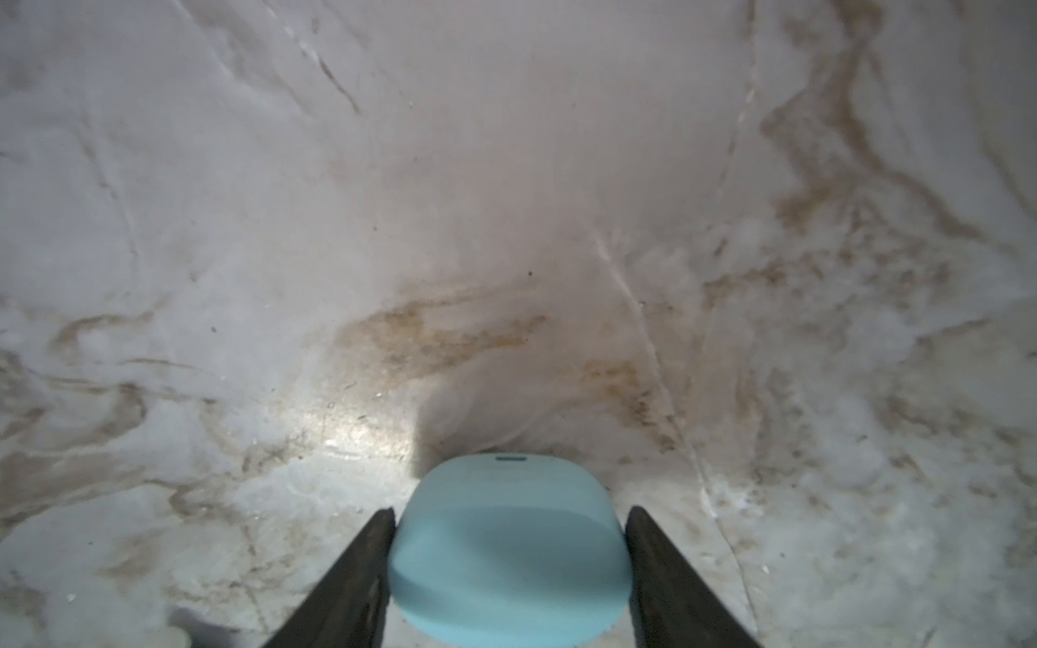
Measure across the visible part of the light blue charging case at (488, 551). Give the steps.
Physical size ≈ 5.4 cm
Endpoints: (390, 551), (627, 551)
Size in pixels = 627 - 390 = 237 px
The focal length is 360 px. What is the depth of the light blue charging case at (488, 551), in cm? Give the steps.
Distance = focal length × physical size / size in pixels = 360 × 5.4 / 237 = 8.2 cm
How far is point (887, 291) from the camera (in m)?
0.092
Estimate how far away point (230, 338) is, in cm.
9.9
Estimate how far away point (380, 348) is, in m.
0.098
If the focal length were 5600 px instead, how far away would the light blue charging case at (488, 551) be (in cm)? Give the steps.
Distance = focal length × physical size / size in pixels = 5600 × 5.4 / 237 = 127.6 cm
